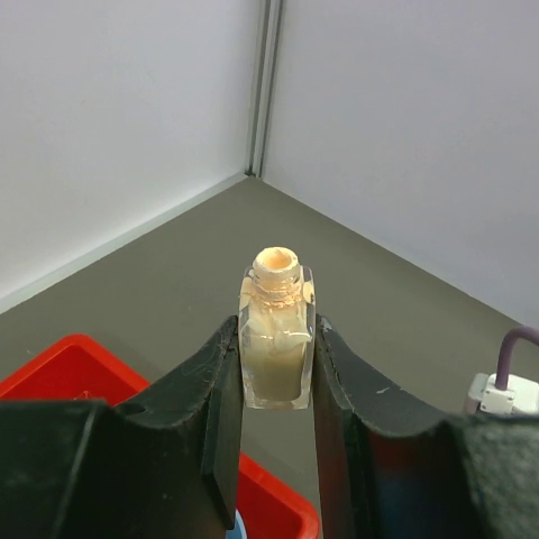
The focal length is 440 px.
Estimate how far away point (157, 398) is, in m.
0.081
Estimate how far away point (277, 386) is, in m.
0.121
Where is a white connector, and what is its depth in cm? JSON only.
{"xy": [522, 398], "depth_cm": 29.4}
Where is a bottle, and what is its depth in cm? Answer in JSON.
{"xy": [275, 331], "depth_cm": 11.3}
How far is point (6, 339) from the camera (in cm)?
50.2
